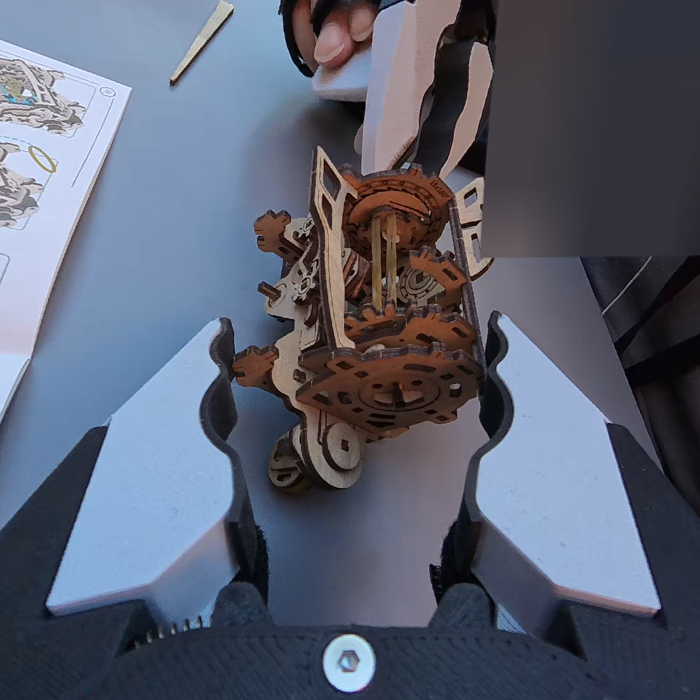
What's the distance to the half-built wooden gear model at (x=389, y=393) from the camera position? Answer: 0.126 m
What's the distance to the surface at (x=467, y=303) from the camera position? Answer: 0.135 m
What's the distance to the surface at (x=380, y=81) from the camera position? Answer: 0.160 m
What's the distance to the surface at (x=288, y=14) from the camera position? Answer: 0.231 m
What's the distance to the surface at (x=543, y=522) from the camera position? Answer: 0.069 m
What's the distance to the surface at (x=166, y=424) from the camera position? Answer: 0.091 m
